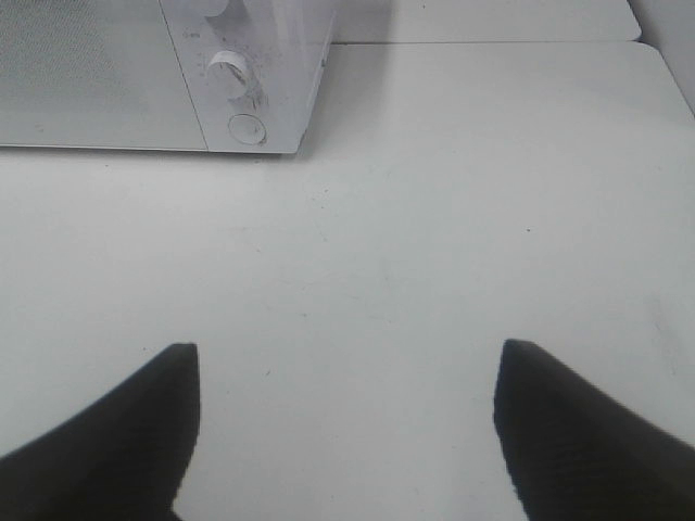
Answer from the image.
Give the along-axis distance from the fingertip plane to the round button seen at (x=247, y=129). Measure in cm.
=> 42.6 centimetres
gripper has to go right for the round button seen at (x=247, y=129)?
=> no
